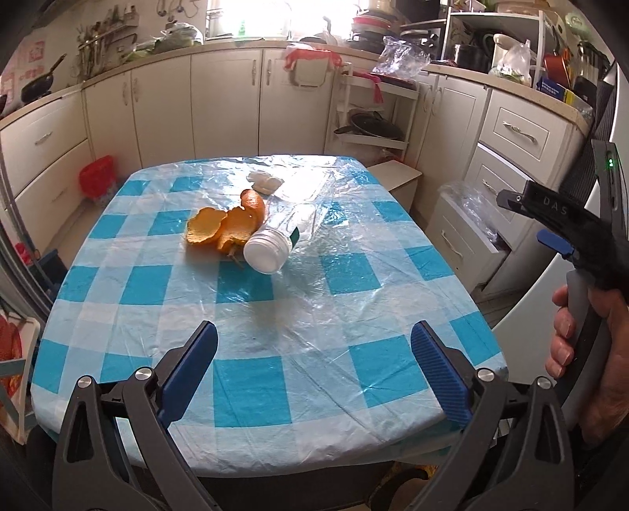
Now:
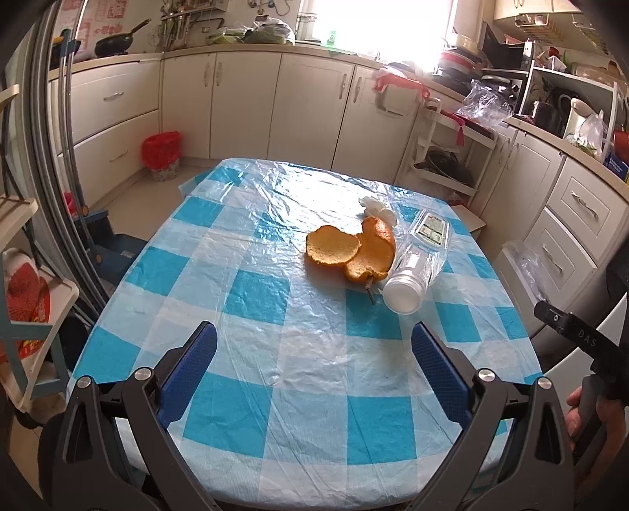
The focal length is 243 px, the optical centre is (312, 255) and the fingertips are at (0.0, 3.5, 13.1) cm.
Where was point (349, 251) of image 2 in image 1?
[217, 226]
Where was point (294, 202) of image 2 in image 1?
[187, 195]
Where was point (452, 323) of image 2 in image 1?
[341, 274]
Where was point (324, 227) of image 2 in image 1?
[203, 210]
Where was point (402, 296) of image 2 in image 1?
[261, 256]
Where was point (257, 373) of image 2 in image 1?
[141, 348]
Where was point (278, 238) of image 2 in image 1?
[167, 231]
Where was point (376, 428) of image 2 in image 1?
[242, 390]
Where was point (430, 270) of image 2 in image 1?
[294, 225]
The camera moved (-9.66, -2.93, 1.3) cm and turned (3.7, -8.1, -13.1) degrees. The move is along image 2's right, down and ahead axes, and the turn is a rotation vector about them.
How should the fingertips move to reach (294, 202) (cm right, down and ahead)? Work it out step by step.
Match in image 1: (187, 195)
Lens distortion: too large to triangulate
Depth by eye ≈ 35.1 cm
Right of the camera ≈ -2.7 cm
Down from the camera ≈ -7.8 cm
From the fingertips = (right, down, depth) - fingertips = (-2.7, -7.8, 35.1) - (0.0, 3.5, 13.1) = (-2.7, -11.3, 22.0) cm
Between the fingers? no
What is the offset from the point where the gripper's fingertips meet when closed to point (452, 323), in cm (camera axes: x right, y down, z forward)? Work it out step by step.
Match in image 1: (341, 274)
Lens distortion: too large to triangulate
Depth by eye ≈ 22.6 cm
Right of the camera ≈ 15.3 cm
Down from the camera ≈ 7.4 cm
From the fingertips = (right, down, depth) - fingertips = (15.3, 7.4, 22.6) - (0.0, 3.5, 13.1) = (15.3, 3.9, 9.5) cm
Between the fingers? no
